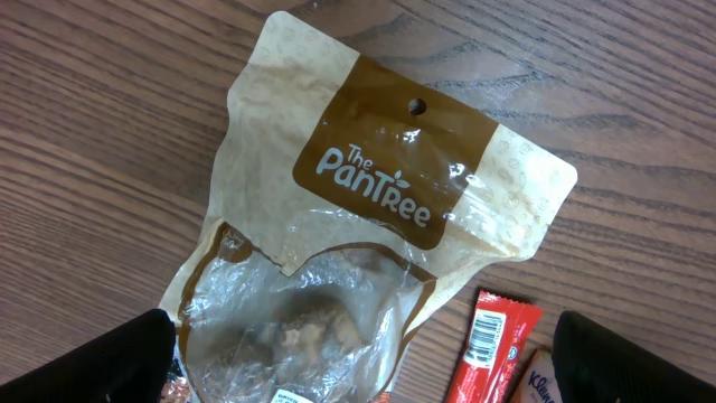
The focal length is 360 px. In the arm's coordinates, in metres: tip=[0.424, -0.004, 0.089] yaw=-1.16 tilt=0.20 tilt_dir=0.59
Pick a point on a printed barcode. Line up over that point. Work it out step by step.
Printed barcode: at (488, 325)
Going straight down, the gripper lands at: (362, 240)
Offset right in the image ≈ 0.066 m
Offset up in the image ≈ -0.053 m
Image right, in the arm's axes = (cos(yaw), sin(yaw)) = (cos(-1.16), sin(-1.16)) = (0.399, -0.917)
Image up, in the arm's axes = (-sin(yaw), cos(yaw)) = (0.917, 0.399)
Move = offset right × image right + offset up × image up = 0.066 × (0.399, -0.917) + (-0.053) × (0.917, 0.399) = (-0.022, -0.082) m
Target = tip + move = (0.424, -0.004) + (-0.022, -0.082) = (0.402, -0.086) m
Length of the move = √((-0.022)² + (-0.082)²) = 0.085 m
Lined up to begin with (within 0.02 m)? 0.085 ≥ 0.02, so no
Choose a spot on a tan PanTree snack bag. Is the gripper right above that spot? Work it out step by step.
Tan PanTree snack bag: at (382, 191)
Going straight down, the gripper lands at: (362, 240)
Offset right in the image ≈ 0.009 m
Offset up in the image ≈ 0.022 m
Image right, in the arm's axes = (cos(yaw), sin(yaw)) = (cos(-1.16), sin(-1.16)) = (0.399, -0.917)
Image up, in the arm's axes = (-sin(yaw), cos(yaw)) = (0.917, 0.399)
Move = offset right × image right + offset up × image up = 0.009 × (0.399, -0.917) + 0.022 × (0.917, 0.399) = (0.024, 0.001) m
Target = tip + move = (0.424, -0.004) + (0.024, 0.001) = (0.448, -0.003) m
Length of the move = √(0.024² + 0.001²) = 0.024 m
Lined up (within 0.02 m)? 0.024 ≥ 0.02, so no
